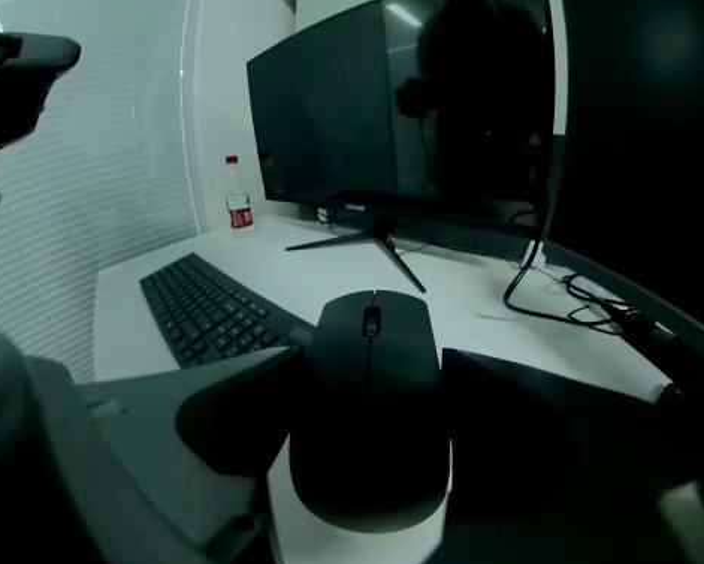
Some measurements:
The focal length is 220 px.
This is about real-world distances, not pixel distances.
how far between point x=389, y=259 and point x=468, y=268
Approx. 0.154m
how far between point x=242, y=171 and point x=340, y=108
Approx. 0.568m
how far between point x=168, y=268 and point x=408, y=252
Approx. 0.508m
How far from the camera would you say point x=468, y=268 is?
Approx. 0.385m
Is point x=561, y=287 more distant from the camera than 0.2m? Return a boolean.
True
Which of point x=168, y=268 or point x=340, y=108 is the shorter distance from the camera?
Point x=340, y=108
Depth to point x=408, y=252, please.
Approx. 0.469m
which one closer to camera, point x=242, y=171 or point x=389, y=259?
Point x=389, y=259
